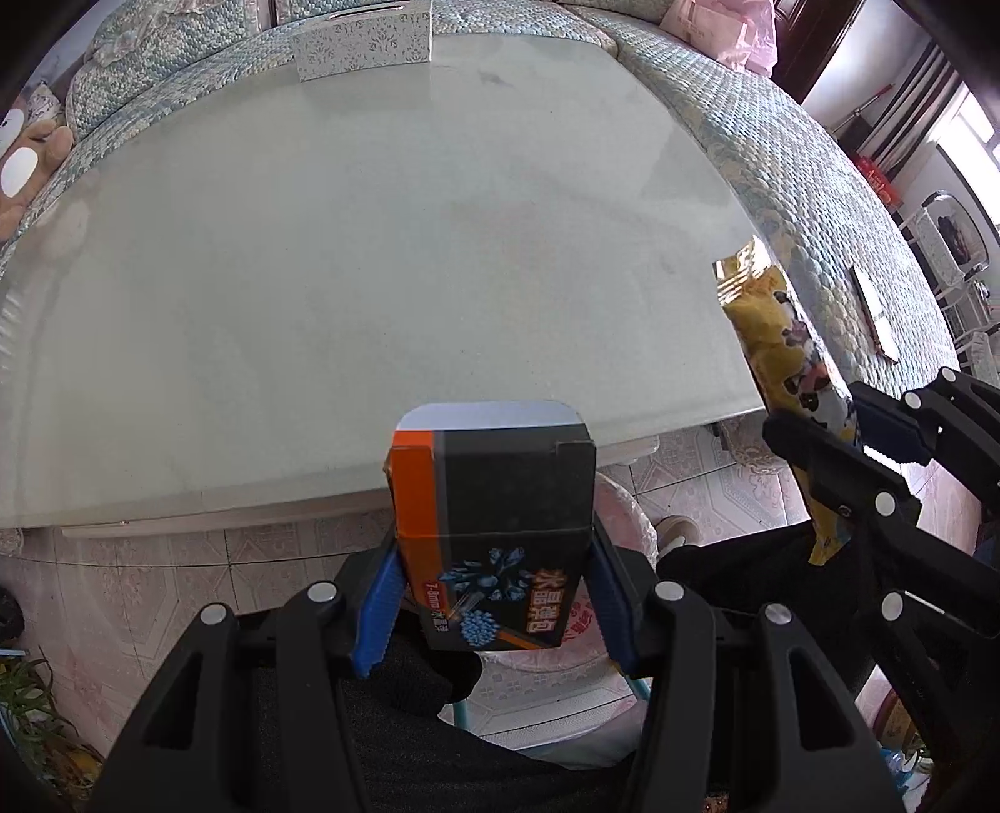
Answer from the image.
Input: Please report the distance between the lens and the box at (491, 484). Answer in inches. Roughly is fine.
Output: 4 in
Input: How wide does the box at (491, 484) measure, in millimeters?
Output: 50 mm
